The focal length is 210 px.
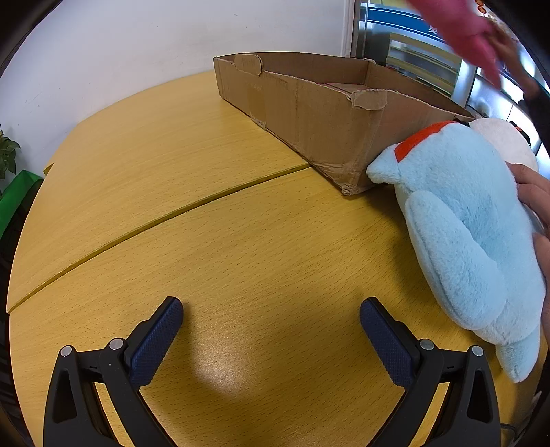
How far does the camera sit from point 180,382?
8.7cm

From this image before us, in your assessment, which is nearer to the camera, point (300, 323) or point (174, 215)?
point (300, 323)

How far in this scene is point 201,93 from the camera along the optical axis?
0.374 metres

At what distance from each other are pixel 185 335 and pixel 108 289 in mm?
72

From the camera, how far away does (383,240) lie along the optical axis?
0.467 feet

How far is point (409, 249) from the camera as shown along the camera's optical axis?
0.137 metres

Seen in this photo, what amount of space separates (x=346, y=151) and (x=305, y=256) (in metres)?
0.081

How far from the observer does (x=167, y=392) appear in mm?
83

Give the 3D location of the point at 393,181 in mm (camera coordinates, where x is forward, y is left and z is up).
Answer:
(117, -78, 36)

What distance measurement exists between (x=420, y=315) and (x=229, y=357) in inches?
4.78

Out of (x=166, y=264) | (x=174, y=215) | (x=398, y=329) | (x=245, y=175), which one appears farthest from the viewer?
(x=245, y=175)

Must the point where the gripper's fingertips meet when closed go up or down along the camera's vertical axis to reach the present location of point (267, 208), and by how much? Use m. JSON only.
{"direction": "up", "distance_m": 0.057}

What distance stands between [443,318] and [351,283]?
7.8 centimetres

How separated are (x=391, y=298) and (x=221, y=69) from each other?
375 millimetres

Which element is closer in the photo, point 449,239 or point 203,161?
point 449,239

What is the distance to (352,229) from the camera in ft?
0.487

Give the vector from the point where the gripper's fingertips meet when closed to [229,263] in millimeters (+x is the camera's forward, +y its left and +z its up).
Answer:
(1, 27, 18)

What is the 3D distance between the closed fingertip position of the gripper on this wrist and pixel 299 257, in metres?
0.029

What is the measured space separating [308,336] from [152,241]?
126 mm

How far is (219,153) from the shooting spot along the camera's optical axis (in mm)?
204

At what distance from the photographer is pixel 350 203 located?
0.164m

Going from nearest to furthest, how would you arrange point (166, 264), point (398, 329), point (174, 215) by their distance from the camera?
point (398, 329)
point (166, 264)
point (174, 215)

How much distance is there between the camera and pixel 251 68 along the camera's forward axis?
0.179 meters

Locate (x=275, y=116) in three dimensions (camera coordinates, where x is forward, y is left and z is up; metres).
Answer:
(0.195, -0.004, 0.126)

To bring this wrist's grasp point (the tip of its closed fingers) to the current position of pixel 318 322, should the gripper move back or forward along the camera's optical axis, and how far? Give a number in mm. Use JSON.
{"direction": "back", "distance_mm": 21}

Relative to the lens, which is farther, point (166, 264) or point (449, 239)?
point (166, 264)

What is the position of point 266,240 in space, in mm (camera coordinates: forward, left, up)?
(142, 3, -2)
